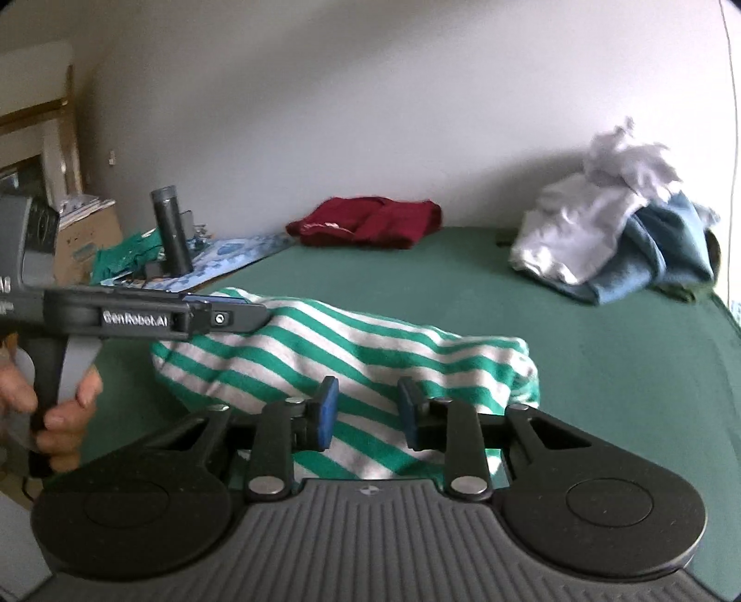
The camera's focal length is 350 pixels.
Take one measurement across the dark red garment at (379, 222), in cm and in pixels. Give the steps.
Actual span ≈ 29.0 cm
Edges: (300, 220), (440, 224)
Apparent span = √((440 - 300)² + (224 - 220)²) = 140 px
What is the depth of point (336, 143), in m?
0.783
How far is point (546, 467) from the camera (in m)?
0.060
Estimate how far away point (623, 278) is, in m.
0.328
